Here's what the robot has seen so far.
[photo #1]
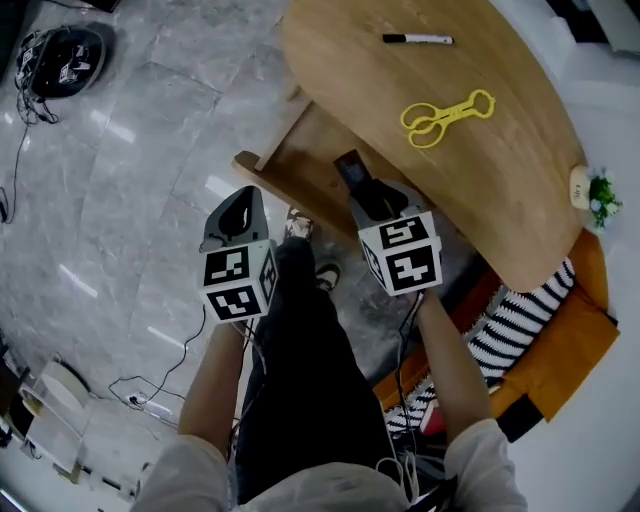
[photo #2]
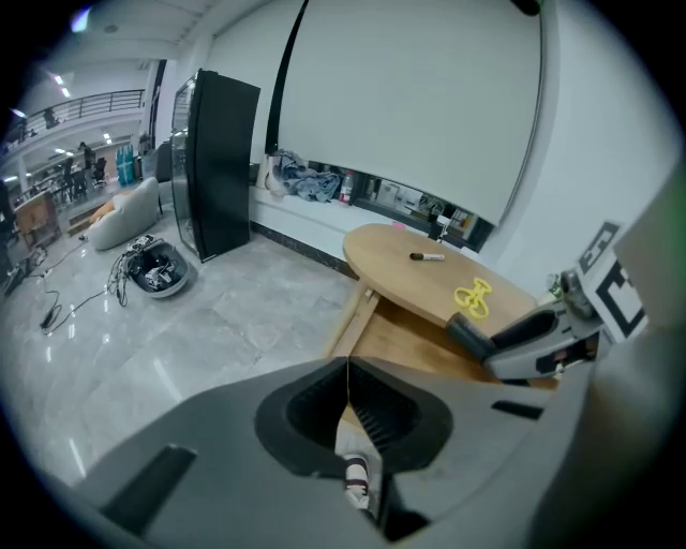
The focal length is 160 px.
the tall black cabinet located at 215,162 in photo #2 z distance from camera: 62 centimetres
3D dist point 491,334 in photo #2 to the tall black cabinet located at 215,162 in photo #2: 125 centimetres
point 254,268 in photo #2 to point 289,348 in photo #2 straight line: 56 centimetres
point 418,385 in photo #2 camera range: 6 centimetres
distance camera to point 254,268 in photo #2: 90 centimetres
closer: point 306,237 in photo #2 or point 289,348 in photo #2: Point 289,348 in photo #2
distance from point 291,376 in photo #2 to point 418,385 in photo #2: 6 centimetres
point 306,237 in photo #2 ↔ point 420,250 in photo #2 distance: 79 centimetres
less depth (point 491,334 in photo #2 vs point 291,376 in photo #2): Point 291,376 in photo #2
